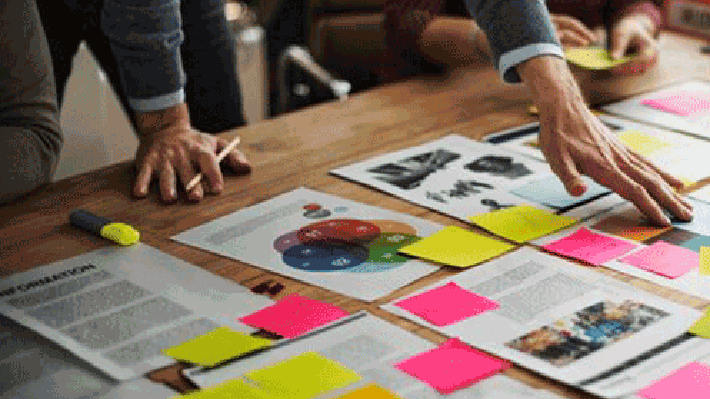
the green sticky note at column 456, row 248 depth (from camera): 1.6 metres.
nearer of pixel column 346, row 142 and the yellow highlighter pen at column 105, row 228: The yellow highlighter pen at column 105, row 228.
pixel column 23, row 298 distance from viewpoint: 1.5 metres.
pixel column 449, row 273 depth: 1.5 metres.
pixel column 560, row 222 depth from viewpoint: 1.6 metres.
